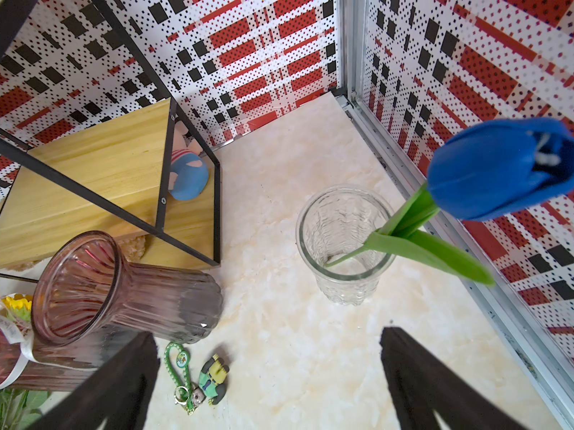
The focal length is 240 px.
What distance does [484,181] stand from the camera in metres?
0.087

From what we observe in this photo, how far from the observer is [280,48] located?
0.447m

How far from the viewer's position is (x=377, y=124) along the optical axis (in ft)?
1.714

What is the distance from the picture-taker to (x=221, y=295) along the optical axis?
1.270 feet

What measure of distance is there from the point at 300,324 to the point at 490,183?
320mm

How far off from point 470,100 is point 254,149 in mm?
352

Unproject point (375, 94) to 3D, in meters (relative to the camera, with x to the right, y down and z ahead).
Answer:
(0.176, -0.229, 0.503)

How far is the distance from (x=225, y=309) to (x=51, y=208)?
288 millimetres

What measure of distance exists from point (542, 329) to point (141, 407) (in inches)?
18.21

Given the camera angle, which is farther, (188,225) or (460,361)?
(188,225)

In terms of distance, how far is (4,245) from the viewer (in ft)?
1.008

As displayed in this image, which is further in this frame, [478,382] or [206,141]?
[206,141]

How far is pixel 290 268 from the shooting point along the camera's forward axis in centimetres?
39.3

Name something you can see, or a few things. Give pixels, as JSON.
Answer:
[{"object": "clear glass vase", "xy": [350, 291]}]

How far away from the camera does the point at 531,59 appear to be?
0.753ft

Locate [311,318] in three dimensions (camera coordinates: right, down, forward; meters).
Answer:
(0.034, 0.141, 0.359)

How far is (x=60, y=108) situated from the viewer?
0.384 meters

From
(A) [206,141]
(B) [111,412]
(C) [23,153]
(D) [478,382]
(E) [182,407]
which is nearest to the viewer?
(B) [111,412]
